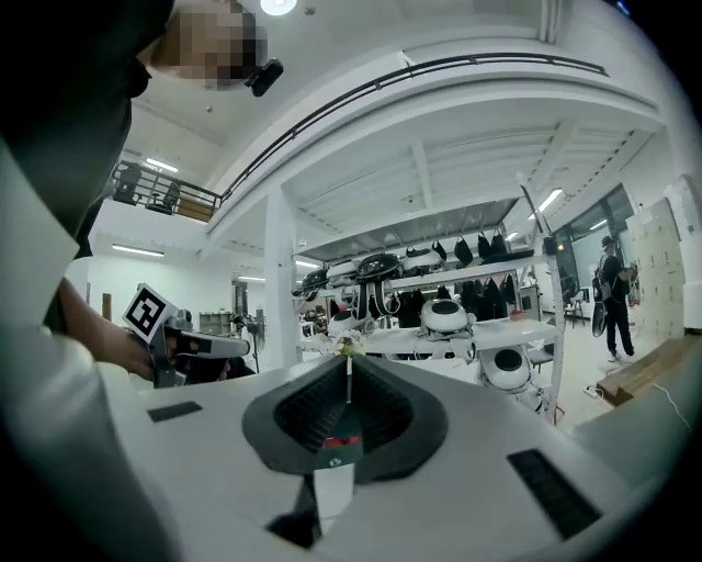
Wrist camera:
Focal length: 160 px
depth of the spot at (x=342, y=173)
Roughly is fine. 71 in.
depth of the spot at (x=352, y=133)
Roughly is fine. 46 in.
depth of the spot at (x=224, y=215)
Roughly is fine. 92 in.
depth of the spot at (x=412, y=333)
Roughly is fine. 48 in.
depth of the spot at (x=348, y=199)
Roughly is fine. 94 in.
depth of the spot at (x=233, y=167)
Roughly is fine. 135 in.
